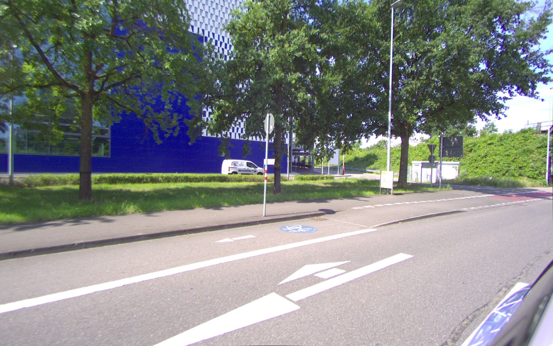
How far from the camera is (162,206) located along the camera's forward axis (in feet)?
29.3

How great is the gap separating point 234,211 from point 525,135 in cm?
4231

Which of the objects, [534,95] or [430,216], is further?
[534,95]

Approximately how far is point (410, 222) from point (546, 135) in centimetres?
3615

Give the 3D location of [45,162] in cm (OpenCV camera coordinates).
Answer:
(-2102, -65, 2650)

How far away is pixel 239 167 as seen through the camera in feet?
88.2

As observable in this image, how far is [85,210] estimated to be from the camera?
784cm

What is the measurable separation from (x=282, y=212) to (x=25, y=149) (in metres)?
28.1

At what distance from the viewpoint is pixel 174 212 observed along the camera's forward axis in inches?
333

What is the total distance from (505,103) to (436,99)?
154 inches

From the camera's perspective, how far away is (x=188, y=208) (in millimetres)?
9299

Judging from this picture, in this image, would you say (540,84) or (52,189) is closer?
(52,189)

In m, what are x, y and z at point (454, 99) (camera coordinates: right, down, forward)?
(12.18, -4.55, 19.21)

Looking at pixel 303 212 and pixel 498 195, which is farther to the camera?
pixel 498 195

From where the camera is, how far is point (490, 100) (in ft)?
63.8

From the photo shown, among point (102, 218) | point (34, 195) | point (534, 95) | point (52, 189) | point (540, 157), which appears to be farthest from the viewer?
point (540, 157)

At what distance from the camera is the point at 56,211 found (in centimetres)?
756

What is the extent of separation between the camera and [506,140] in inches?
1464

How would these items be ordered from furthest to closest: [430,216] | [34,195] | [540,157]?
[540,157], [34,195], [430,216]

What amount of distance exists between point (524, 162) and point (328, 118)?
28.0m

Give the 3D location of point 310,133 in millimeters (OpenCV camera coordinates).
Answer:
(2622, -2484, 20176)

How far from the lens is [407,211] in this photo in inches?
397

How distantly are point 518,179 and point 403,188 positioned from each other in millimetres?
16798
